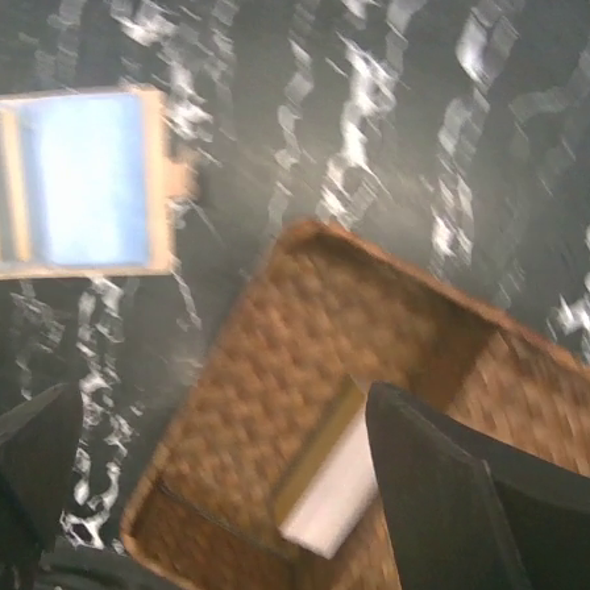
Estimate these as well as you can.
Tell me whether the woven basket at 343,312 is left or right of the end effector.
Right
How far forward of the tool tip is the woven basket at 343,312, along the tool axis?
13.5 cm
